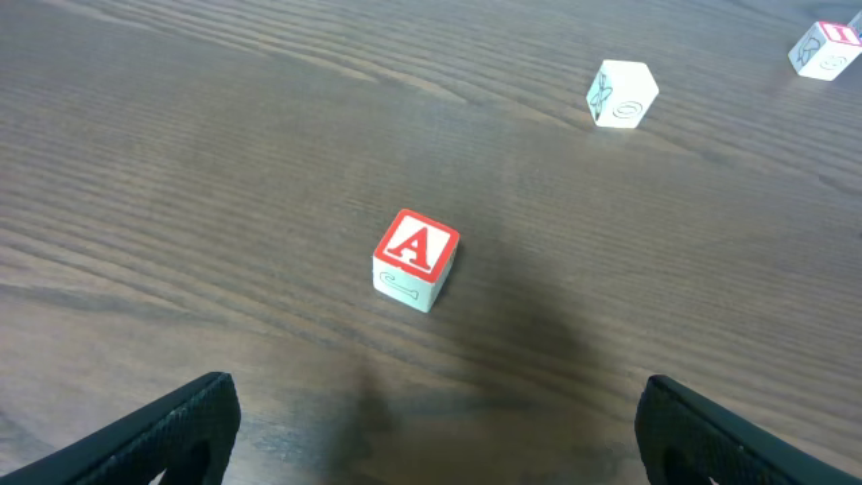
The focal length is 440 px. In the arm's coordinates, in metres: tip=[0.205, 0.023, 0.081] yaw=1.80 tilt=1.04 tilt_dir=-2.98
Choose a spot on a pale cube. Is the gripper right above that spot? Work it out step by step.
Pale cube: pixel (827, 47)
Spot straight below the gripper: (405, 458)
Gap right in the picture ≈ 0.310 m
Gap up in the picture ≈ 0.287 m
Picture right, in the arm's axes = (cos(yaw), sin(yaw)) = (cos(1.80), sin(1.80)) = (-0.227, 0.974)
Picture up, in the arm's axes = (-sin(yaw), cos(yaw)) = (-0.974, -0.227)
Move = gap right × picture right + gap up × picture up = 0.310 × (-0.227, 0.974) + 0.287 × (-0.974, -0.227) = (-0.350, 0.237) m
Target = tip + move = (0.205, 0.023) + (-0.350, 0.237) = (-0.145, 0.260) m
Distance to move = √((-0.350)² + 0.237²) = 0.423 m
Lined up (within 0.02 m)? 0.423 ≥ 0.02, so no
